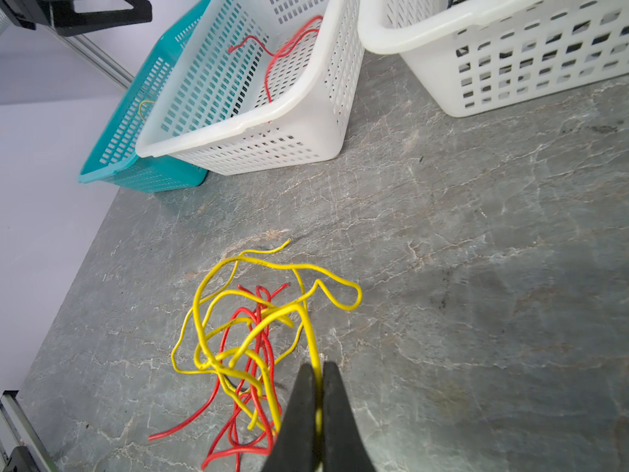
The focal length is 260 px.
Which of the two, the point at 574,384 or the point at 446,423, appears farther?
the point at 446,423

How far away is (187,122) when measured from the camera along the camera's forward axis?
1.149 ft

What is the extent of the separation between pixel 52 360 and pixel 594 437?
714 millimetres

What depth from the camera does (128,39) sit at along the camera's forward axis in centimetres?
62.9

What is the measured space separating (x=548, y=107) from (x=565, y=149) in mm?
36

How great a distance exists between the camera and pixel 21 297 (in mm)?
559

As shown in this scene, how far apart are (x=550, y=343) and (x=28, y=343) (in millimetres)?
851

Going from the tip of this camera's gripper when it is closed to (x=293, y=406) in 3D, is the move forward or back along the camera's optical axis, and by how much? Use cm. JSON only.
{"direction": "back", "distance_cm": 2.4}

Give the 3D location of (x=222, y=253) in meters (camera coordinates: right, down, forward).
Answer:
(-0.113, 0.020, 0.328)

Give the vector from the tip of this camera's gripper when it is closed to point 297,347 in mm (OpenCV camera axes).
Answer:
(-14, 40, 128)

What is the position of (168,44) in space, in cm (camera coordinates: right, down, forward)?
(-31.6, -38.7, 55.8)

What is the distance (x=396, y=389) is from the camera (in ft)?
0.570

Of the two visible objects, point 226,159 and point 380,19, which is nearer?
point 380,19

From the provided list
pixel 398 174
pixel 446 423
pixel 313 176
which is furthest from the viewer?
pixel 313 176

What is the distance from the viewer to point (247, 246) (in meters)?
0.306

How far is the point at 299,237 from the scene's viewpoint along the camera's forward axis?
10.52 inches

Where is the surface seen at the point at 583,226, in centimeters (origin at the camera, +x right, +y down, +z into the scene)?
(15.5, -0.5, 15.1)

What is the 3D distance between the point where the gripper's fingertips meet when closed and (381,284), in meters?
0.121

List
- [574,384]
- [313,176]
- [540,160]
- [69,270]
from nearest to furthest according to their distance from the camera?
[574,384], [540,160], [313,176], [69,270]

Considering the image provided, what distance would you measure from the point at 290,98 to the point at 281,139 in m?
0.066

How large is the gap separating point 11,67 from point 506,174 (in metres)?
0.921

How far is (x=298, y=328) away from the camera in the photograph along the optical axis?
0.228 m

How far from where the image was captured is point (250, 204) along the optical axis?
0.334 meters

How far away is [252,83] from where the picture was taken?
0.419 metres

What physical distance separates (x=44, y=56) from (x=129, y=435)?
0.790 metres

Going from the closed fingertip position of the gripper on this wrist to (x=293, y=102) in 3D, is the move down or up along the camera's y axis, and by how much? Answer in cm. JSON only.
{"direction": "up", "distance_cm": 13.0}

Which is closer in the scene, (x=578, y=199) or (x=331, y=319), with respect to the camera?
(x=578, y=199)
